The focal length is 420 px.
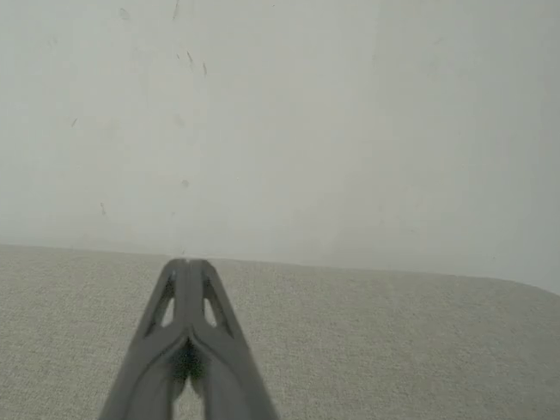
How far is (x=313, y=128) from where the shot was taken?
58.0cm

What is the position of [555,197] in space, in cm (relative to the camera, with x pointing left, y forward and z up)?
(-35.5, 63.2, 1.3)

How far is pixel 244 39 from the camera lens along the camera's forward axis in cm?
54.3

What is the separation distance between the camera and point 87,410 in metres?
0.236

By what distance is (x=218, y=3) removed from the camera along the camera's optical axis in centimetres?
53.0

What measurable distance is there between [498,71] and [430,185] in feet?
0.496

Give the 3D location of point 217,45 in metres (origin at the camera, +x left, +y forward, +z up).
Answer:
(0.079, 0.542, 0.204)

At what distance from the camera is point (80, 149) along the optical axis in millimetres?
561

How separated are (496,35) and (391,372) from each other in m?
0.439

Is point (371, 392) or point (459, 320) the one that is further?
point (459, 320)

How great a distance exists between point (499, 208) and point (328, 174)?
23.2 cm

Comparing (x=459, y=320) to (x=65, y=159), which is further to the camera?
(x=65, y=159)

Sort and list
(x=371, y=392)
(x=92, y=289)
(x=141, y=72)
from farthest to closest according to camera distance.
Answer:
(x=141, y=72) > (x=92, y=289) > (x=371, y=392)

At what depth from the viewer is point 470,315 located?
0.418 m

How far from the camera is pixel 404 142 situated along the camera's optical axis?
1.950 ft

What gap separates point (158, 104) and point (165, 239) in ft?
0.626

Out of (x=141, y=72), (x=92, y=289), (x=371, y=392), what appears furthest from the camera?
(x=141, y=72)

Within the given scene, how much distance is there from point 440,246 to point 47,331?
52.5cm

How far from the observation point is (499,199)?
62.7 centimetres

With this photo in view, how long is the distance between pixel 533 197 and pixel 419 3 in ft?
0.956

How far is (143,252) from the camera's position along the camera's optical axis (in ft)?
2.013

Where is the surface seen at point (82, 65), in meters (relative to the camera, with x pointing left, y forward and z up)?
(0.254, 0.531, 0.190)
